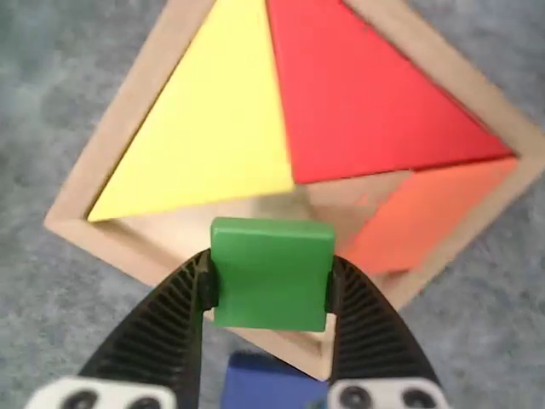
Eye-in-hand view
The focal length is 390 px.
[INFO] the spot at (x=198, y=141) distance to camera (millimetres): 118
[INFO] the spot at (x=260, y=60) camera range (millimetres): 109
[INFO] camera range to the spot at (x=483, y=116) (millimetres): 116
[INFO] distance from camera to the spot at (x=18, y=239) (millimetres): 142
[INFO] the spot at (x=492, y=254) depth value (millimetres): 145
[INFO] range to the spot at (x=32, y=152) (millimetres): 130
